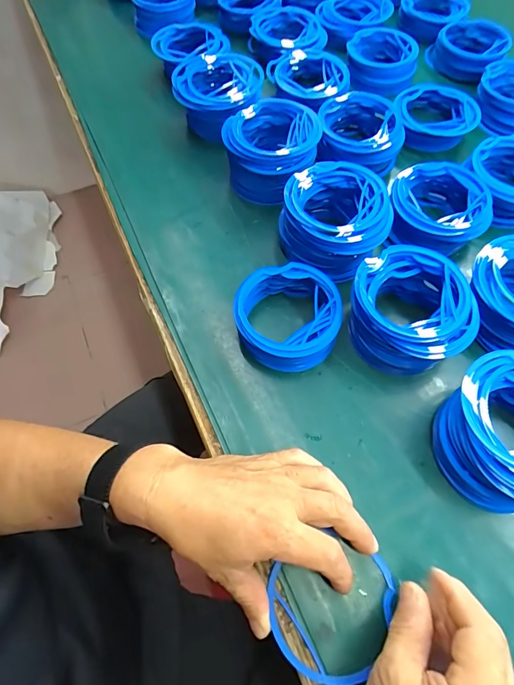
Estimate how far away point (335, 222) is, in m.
0.38
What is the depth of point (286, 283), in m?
0.36
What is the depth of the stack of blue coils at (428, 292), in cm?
36.5
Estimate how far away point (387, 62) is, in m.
0.56
